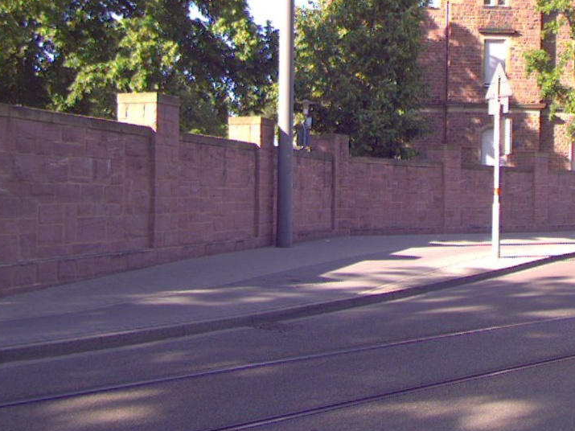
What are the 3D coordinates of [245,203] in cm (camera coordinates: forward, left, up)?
(1640, 86, 23)

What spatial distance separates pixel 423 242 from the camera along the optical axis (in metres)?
18.6

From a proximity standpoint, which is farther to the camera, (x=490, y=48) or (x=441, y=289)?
(x=490, y=48)

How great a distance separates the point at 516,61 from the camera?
43.2 metres

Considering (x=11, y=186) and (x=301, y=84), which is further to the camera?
(x=301, y=84)

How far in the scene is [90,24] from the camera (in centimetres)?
3909

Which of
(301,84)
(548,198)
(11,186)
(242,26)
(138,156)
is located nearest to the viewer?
(11,186)

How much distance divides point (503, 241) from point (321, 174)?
4.86 m

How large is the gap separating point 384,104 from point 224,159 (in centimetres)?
1154

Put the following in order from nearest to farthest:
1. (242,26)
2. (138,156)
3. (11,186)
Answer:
(11,186) → (138,156) → (242,26)

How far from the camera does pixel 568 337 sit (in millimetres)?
8285

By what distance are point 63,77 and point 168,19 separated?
20.8 feet

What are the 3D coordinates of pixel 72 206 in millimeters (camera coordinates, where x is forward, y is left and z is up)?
(11160, 3017, 128)

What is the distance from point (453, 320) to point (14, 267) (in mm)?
5423

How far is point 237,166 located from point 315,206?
4.64m

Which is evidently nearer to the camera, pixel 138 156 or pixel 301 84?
pixel 138 156

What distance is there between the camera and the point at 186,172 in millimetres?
14092

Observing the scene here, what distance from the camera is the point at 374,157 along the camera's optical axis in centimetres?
2245

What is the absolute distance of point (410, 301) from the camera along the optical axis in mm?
10508

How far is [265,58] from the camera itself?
3478cm

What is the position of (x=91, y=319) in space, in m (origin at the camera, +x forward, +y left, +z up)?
(8.20, 2.02, -1.03)

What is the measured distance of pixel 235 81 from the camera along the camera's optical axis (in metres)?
34.1

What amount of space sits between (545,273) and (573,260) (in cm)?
313
